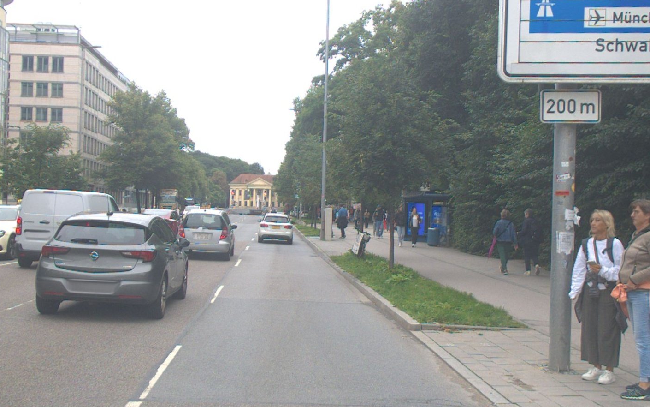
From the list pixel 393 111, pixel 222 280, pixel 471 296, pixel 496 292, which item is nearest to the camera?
pixel 471 296

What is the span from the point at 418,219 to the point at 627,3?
86.7ft

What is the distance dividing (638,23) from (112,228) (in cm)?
658

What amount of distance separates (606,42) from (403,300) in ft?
21.3

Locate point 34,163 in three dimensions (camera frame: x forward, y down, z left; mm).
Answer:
(51772, -2678, 20477)

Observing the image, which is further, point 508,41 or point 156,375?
point 508,41

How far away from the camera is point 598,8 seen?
7.64 metres

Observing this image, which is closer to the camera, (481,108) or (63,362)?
(63,362)

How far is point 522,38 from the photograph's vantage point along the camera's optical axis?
770 cm

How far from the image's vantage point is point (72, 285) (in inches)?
370

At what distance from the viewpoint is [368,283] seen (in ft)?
54.4

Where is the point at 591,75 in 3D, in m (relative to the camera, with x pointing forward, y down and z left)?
(7.64, -1.23, -2.69)

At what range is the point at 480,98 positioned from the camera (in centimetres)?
2895

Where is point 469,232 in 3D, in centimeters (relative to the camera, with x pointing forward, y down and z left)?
(3007, 110, -581)

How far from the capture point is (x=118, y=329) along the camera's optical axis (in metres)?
9.40

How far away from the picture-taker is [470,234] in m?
29.6

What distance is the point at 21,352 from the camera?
7.67 meters

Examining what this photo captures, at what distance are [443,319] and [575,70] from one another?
4.37 meters

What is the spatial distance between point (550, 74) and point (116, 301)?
19.2 ft

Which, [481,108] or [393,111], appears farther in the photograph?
[481,108]

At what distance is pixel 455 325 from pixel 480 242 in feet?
62.6

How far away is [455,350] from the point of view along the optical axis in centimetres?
891

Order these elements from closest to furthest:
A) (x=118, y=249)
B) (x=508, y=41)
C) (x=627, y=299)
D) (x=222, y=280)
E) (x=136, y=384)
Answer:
(x=136, y=384)
(x=627, y=299)
(x=508, y=41)
(x=118, y=249)
(x=222, y=280)
